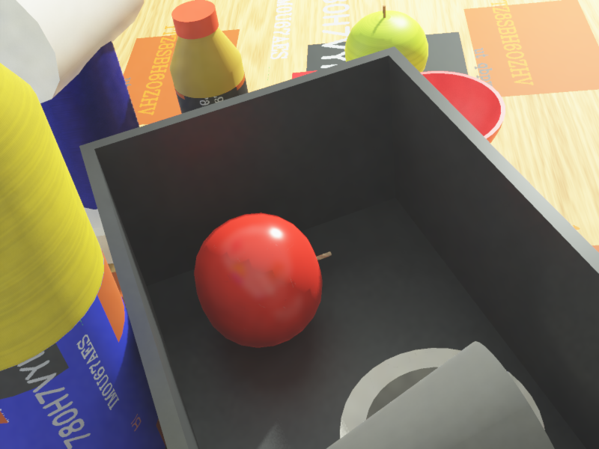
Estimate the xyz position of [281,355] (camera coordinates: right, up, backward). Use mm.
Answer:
(-11, -79, -466)

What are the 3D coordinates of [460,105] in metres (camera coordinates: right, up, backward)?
(0.126, 0.093, -0.607)

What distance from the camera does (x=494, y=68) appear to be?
664 millimetres

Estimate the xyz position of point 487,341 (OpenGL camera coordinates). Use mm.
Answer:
(110, -69, -456)

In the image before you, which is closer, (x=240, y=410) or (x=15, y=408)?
(x=15, y=408)

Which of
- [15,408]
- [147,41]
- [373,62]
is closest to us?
[15,408]

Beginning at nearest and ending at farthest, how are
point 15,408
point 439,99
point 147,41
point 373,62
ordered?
point 15,408
point 439,99
point 373,62
point 147,41

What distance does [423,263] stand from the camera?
1.661 ft

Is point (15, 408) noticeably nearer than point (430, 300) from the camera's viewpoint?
Yes

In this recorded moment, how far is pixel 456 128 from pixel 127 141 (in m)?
0.185

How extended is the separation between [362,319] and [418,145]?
0.113 meters

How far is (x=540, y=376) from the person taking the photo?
42.3 centimetres

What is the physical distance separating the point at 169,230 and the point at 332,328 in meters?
0.122

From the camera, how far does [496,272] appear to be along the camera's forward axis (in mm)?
432

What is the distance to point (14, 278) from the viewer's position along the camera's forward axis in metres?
0.267

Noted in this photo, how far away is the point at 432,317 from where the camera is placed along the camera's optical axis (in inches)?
18.63

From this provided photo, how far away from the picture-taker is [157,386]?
0.316 metres

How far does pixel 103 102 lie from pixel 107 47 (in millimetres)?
34

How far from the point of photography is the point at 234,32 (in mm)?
763

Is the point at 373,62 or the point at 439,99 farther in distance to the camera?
the point at 373,62

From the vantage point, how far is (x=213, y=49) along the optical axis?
0.529 m

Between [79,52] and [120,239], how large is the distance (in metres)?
0.127

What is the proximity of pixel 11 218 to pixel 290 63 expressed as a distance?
0.483 metres
